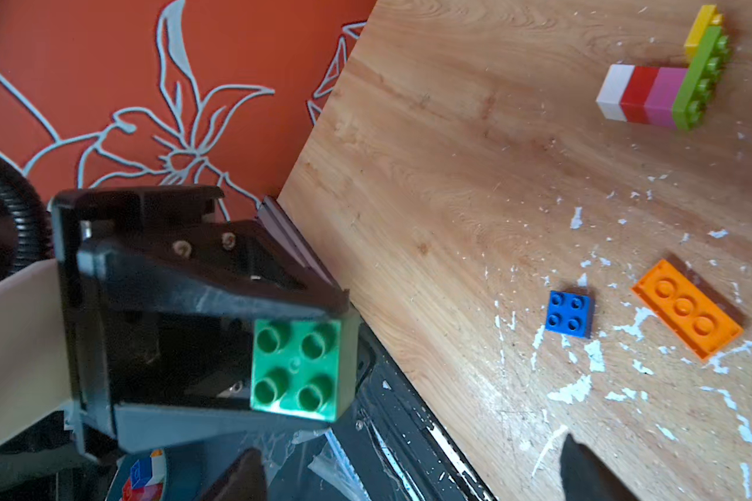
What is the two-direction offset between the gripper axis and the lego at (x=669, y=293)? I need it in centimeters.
right by 18.7 centimeters / down by 7.4 centimeters
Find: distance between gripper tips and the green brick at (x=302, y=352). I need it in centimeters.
approx. 4.8 centimeters
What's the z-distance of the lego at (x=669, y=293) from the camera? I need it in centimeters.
approx. 29.1 centimeters
